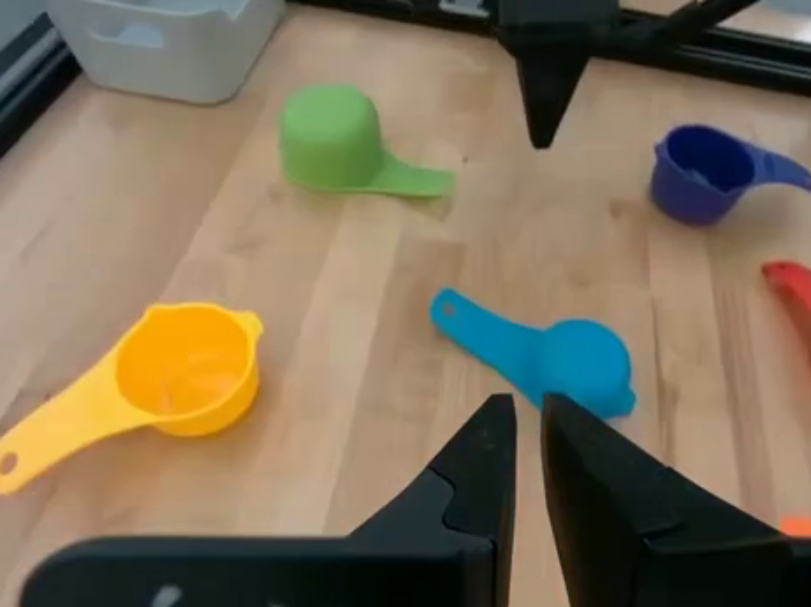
If the gripper shifted slightly left, as seen from its camera, would its distance to the handle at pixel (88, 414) become larger or smaller?
Answer:
smaller
If this photo were flipped left-to-right, on which side would the handle appear, left or right?
Answer:
right
